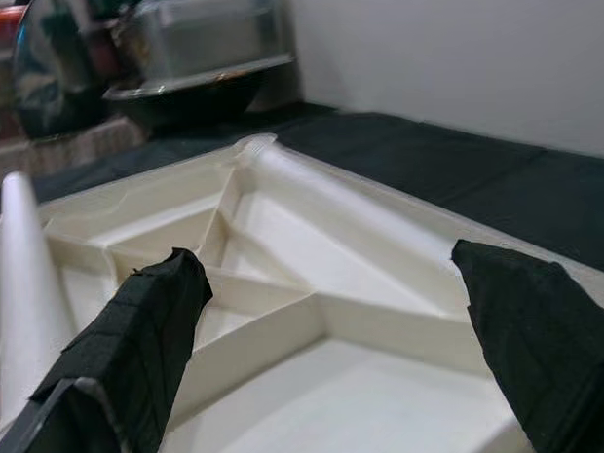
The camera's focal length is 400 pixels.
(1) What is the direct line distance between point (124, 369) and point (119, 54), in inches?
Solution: Best guess: 40.5 inches.
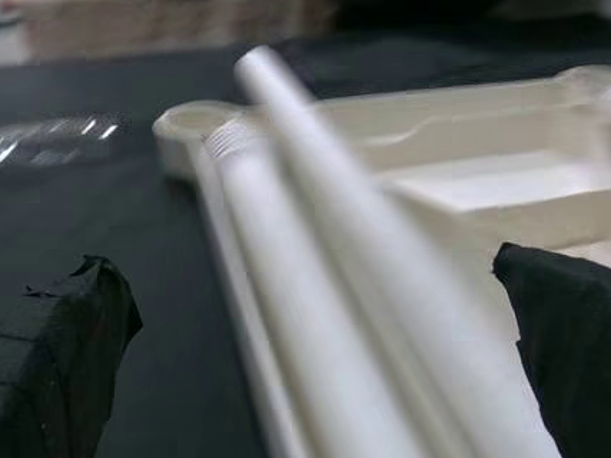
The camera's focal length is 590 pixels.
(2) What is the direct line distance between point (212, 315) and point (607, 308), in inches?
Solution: Best guess: 8.3 inches.
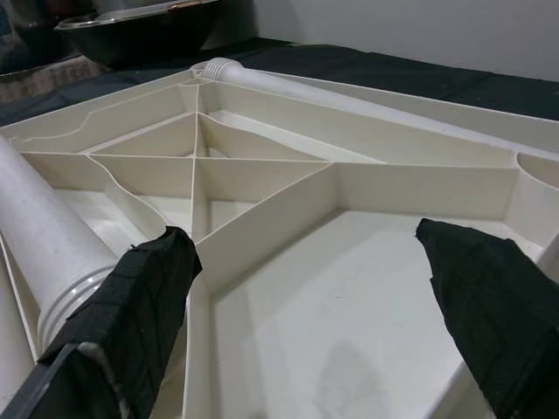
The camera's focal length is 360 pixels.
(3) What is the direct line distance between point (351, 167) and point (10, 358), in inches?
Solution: Best guess: 7.4 inches.
